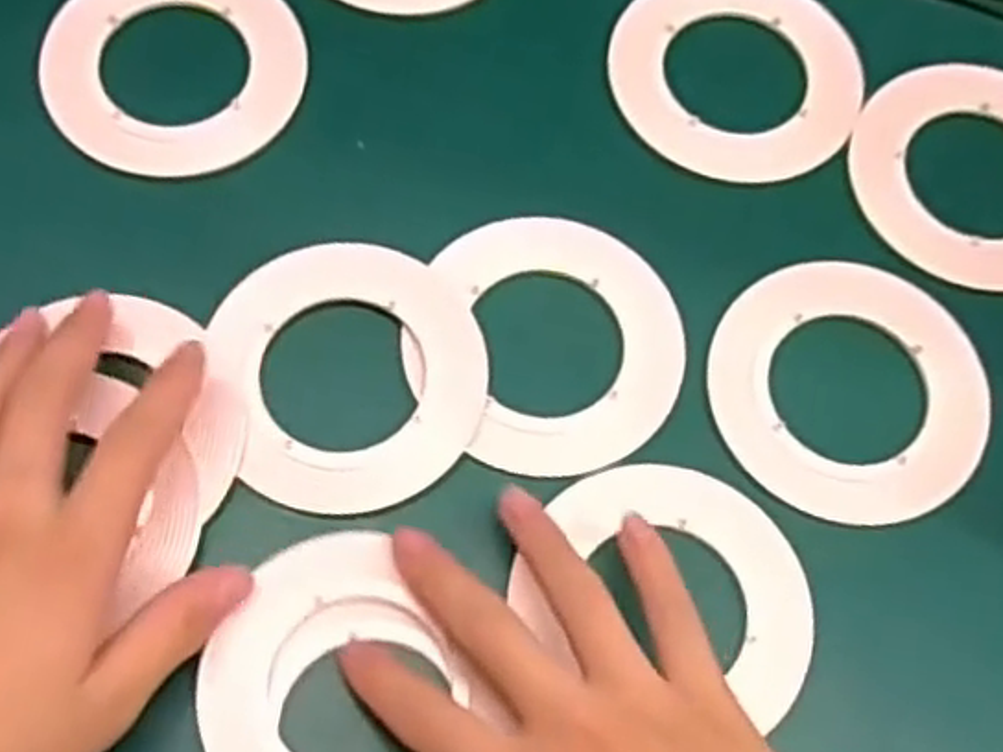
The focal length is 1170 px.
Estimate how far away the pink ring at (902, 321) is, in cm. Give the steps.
Edges: (708, 394), (990, 394)
Real span ~ 10.4 cm
Span in pixels = 990 - 708 = 282 px
Depth = focal length * real span / span in pixels = 1170 * 10.4 / 282 = 43.1 cm
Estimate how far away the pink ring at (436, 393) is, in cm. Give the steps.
Edges: (214, 364), (487, 364)
Real span ~ 9.9 cm
Span in pixels = 487 - 214 = 273 px
Depth = focal length * real span / span in pixels = 1170 * 9.9 / 273 = 42.4 cm
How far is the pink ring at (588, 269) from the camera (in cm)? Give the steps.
Edges: (558, 217), (558, 478)
Real span ~ 9.6 cm
Span in pixels = 478 - 217 = 261 px
Depth = focal length * real span / span in pixels = 1170 * 9.6 / 261 = 43.0 cm
